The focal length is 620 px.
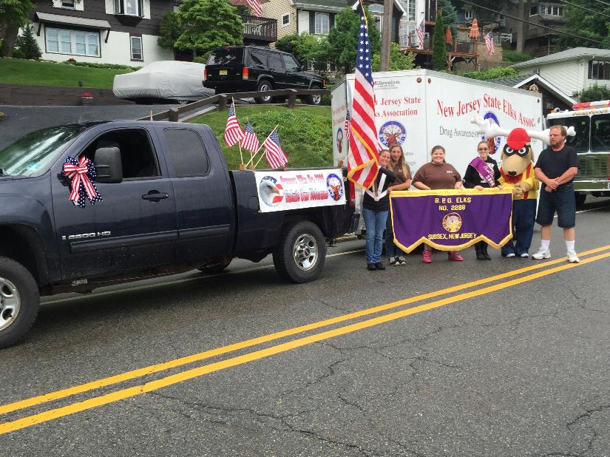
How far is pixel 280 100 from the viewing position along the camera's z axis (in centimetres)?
2353

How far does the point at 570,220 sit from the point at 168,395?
271 inches

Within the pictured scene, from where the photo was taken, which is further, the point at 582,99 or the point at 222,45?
the point at 582,99

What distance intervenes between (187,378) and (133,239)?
186 centimetres

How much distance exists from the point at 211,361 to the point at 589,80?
2032 inches

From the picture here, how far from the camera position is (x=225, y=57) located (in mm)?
22932

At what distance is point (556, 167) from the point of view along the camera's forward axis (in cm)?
905

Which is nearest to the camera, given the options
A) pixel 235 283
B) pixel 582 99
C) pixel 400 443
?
pixel 400 443

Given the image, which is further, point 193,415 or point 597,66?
point 597,66

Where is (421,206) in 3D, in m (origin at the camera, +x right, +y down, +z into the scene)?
(1.70, -0.32, 9.18)

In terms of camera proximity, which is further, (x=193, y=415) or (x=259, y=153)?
(x=259, y=153)

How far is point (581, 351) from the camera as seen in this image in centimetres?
516

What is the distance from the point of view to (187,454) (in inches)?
133

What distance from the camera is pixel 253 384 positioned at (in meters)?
4.37

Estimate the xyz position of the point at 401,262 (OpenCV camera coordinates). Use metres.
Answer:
(1.40, 0.50, 9.11)

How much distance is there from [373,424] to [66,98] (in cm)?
2296

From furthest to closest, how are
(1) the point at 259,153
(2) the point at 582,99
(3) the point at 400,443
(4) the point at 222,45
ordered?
(2) the point at 582,99 > (4) the point at 222,45 > (1) the point at 259,153 > (3) the point at 400,443

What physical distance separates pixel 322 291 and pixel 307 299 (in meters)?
0.44

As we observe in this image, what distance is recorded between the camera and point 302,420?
3.81 meters

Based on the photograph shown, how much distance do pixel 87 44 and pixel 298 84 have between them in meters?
22.6

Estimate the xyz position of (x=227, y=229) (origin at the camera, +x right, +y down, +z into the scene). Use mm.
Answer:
(-842, 12, 6733)

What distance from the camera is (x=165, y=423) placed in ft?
12.3

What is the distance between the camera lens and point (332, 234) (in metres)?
8.24
